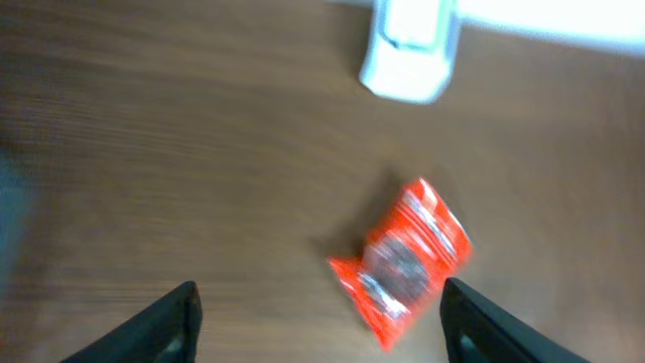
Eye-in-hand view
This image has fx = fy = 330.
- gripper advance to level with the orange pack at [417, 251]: 0.225 m
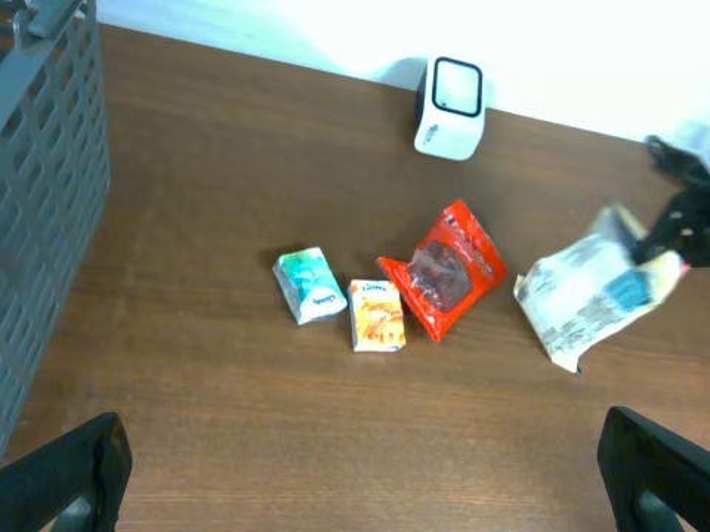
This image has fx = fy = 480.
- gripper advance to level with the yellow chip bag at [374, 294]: 0.375 m
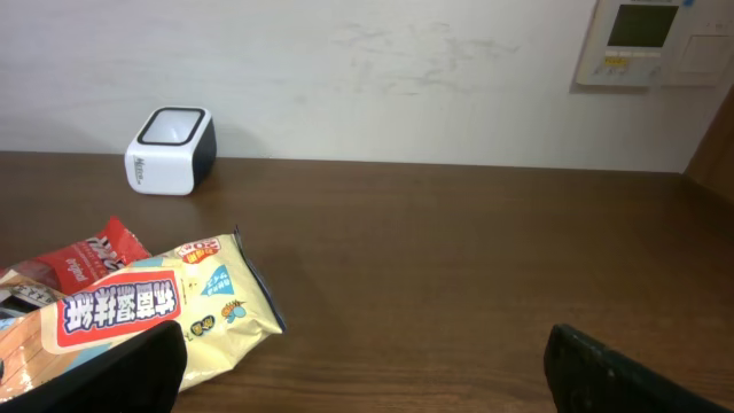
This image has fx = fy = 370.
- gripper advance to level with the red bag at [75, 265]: 0.194 m
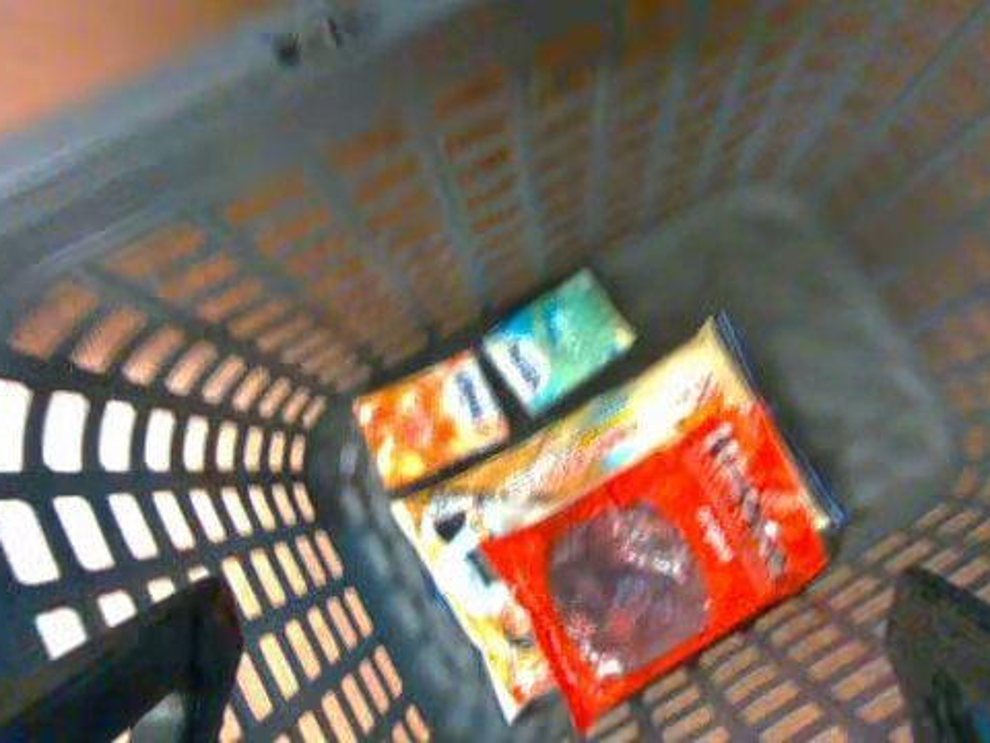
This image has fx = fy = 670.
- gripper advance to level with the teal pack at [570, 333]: 0.285 m
